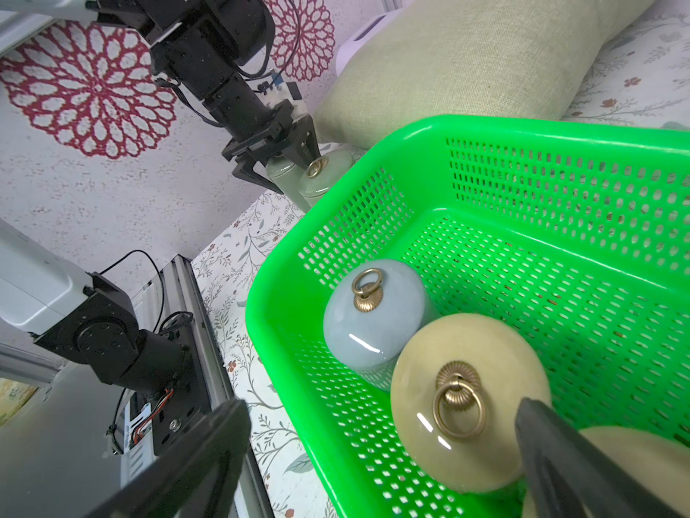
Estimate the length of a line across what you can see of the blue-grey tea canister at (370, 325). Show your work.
Actual size ≈ 7.6 cm
Opposite edges: (345, 364), (410, 267)
Size in the image = √((410 - 345)² + (364 - 267)²) = 117 px
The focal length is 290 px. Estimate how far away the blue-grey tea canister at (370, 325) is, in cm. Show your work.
Distance from the camera = focal length · actual size / size in the image = 290 · 7.6 / 117 = 18.8 cm
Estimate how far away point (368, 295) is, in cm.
19.8
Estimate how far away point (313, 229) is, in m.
0.295
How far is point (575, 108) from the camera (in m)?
0.365
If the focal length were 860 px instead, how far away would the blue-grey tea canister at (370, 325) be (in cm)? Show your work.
Distance from the camera = focal length · actual size / size in the image = 860 · 7.6 / 117 = 55.9 cm
